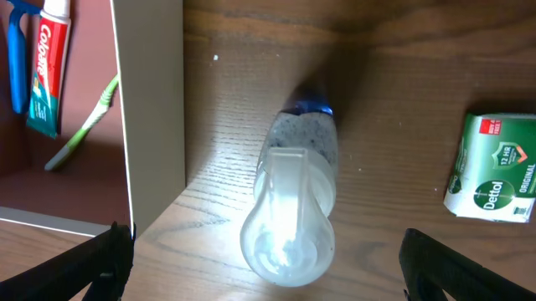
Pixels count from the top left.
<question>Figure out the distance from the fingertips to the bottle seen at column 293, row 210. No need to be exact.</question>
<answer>Something like 2 cm.</answer>
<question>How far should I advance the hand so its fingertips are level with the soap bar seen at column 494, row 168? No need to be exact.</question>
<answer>11 cm more.</answer>
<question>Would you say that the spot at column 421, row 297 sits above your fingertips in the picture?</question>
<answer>No.</answer>
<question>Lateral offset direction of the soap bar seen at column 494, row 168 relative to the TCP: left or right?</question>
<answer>Right!</answer>
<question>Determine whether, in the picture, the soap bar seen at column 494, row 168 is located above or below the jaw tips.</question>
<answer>In the picture, the soap bar seen at column 494, row 168 is above the jaw tips.</answer>
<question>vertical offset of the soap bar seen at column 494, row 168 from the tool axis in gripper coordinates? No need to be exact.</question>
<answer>Shift 3 cm down.</answer>
